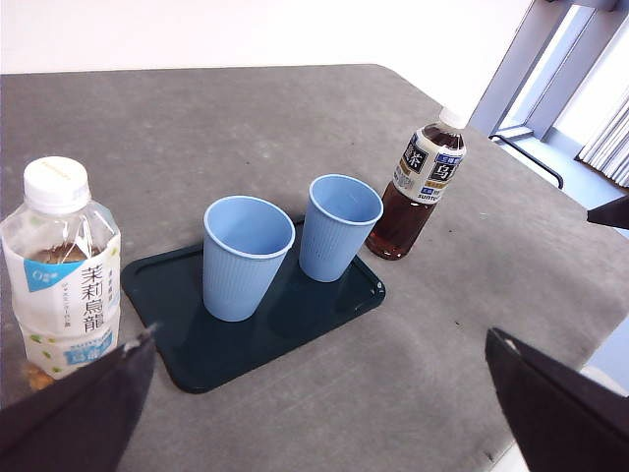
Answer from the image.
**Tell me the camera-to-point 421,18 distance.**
117.2 cm

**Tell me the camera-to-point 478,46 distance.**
145.0 cm

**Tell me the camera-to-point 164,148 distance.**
63.3 cm

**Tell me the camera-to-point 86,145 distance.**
58.9 cm

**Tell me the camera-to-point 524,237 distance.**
75.4 cm

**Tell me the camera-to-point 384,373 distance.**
46.8 cm

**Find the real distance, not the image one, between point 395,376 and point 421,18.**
102.2 cm

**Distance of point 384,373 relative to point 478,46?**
131.6 cm

